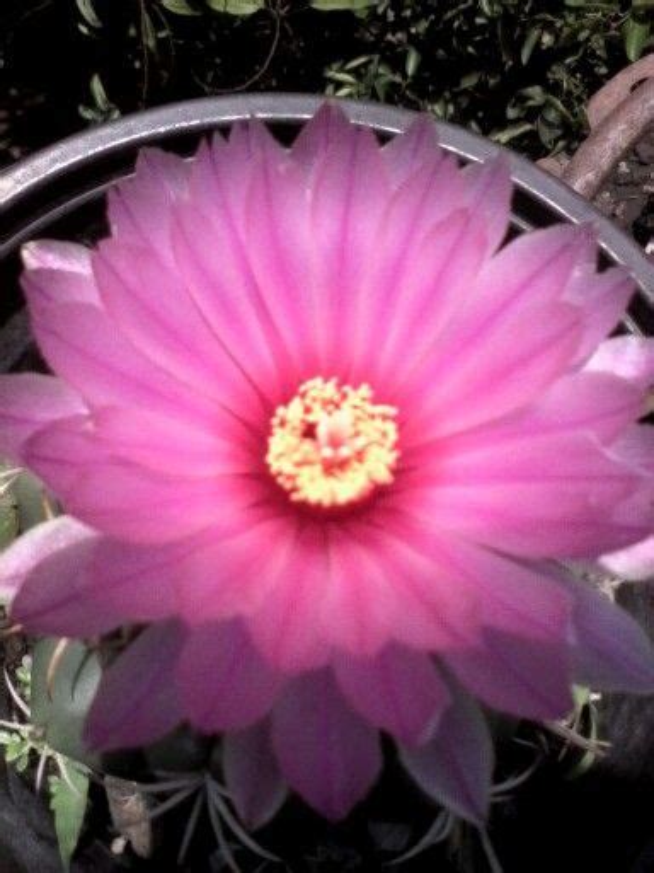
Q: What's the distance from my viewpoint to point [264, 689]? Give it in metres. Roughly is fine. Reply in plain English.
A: Measured from the camera, point [264, 689] is 0.28 metres away.
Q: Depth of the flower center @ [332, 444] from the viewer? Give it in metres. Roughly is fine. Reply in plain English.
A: Seen from the camera, the flower center @ [332, 444] lies at a depth of 0.33 metres.
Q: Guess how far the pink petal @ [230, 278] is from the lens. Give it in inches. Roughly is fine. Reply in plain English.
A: The camera is separated from the pink petal @ [230, 278] by 12 inches.
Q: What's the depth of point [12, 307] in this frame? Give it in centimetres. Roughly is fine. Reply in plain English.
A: The distance from the camera to point [12, 307] is 43 centimetres.
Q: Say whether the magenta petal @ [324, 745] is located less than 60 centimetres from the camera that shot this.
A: yes
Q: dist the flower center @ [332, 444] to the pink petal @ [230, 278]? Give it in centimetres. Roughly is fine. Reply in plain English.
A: Between the flower center @ [332, 444] and the pink petal @ [230, 278], the distance is 4 centimetres.
